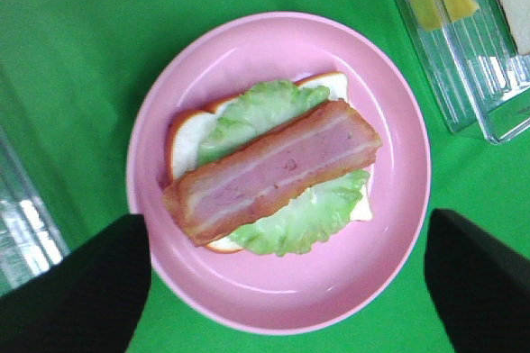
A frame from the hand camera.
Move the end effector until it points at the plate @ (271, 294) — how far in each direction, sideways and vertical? 0.008 metres left and 0.144 metres down, roughly.
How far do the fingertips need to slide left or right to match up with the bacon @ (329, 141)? Close to 0.031 metres right.
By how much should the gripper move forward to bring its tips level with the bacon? 0.169 metres more.
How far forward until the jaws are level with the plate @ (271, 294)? Roughly 0.143 metres.
